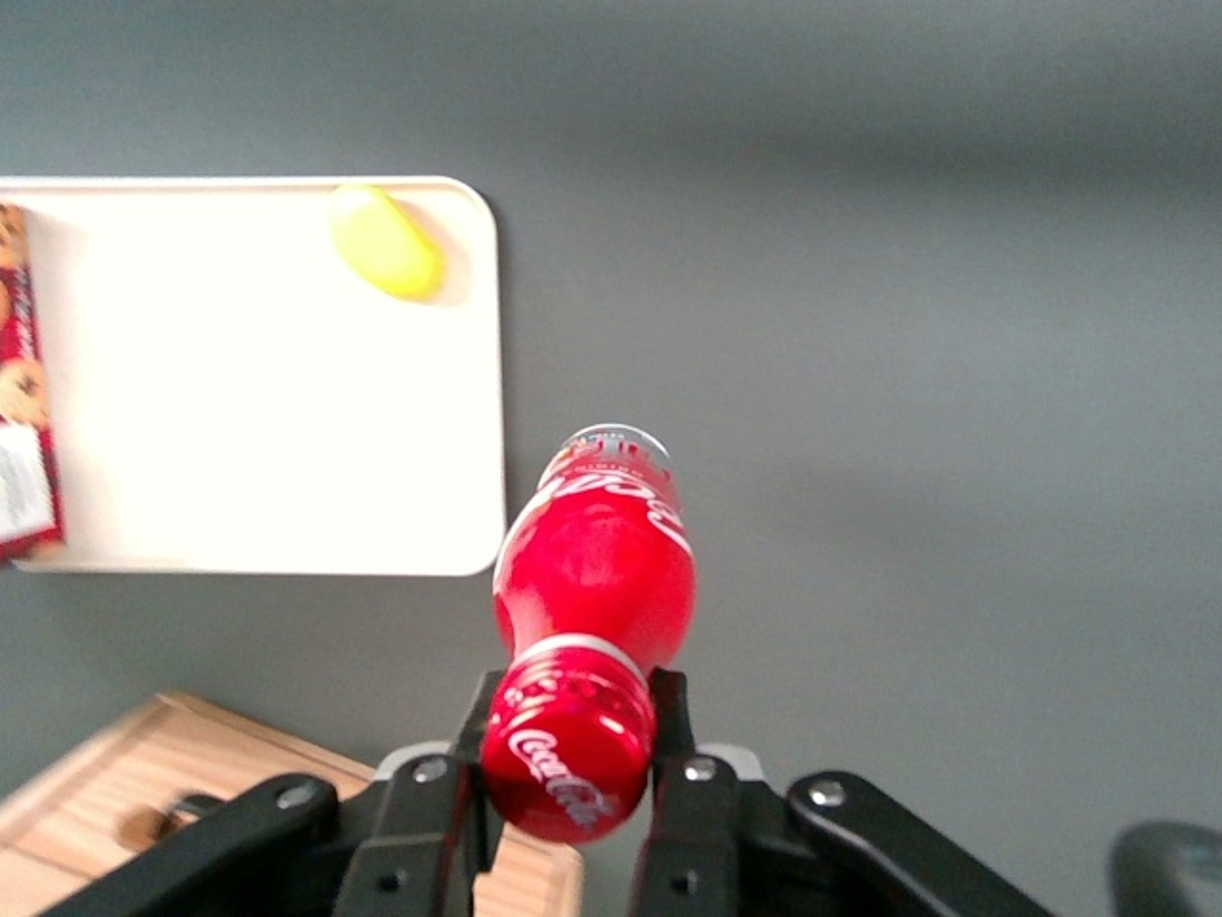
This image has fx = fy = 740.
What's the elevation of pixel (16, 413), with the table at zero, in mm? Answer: 28 millimeters
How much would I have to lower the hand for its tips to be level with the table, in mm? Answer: 354 millimeters
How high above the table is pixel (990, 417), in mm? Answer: 0 millimeters
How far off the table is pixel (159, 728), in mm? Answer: 31 millimeters
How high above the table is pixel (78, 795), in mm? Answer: 90 millimeters
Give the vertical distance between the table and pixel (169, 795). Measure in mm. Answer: 74 millimeters
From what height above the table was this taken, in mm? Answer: 496 millimeters
